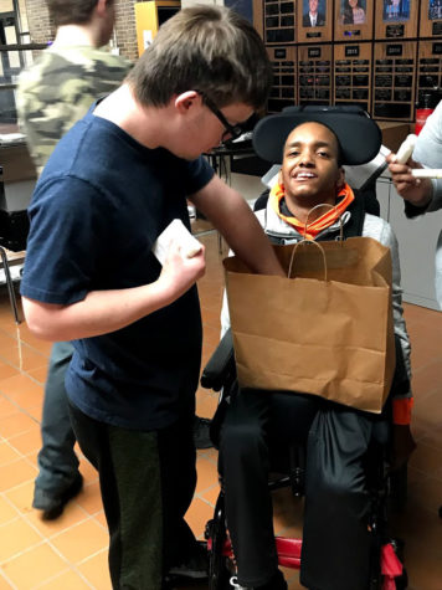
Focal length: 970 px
Query: Judging from the image, how far is the brown paper bag located at column 317, row 323 from the white object in hand located at column 178, row 237?
Result: 0.50 m.
Query: Could you figure out which of the brown paper bag and the white object in hand located at column 178, row 237 is farther away?
Result: The brown paper bag.
Query: Which one's further back, the spot at column 140, row 426 or the spot at column 309, row 137?
Result: The spot at column 309, row 137.
